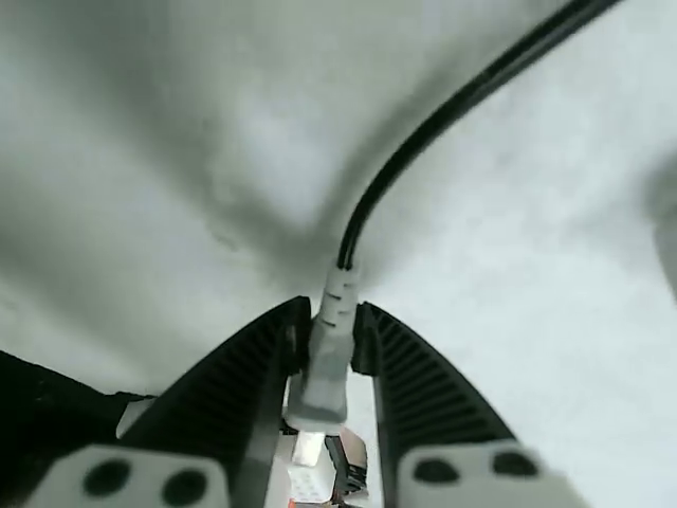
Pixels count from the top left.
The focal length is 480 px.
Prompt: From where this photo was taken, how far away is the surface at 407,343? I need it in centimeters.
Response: It's about 11.1 centimeters away.

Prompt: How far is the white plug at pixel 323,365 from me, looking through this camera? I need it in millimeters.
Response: Depth: 121 millimeters.

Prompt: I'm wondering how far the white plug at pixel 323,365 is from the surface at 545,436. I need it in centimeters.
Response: It comes to 9.8 centimeters.

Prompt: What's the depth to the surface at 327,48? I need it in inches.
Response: Close to 3.1 inches.

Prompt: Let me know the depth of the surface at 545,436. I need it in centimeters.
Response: Approximately 17.1 centimeters.

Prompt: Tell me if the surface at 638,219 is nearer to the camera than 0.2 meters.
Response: Yes.

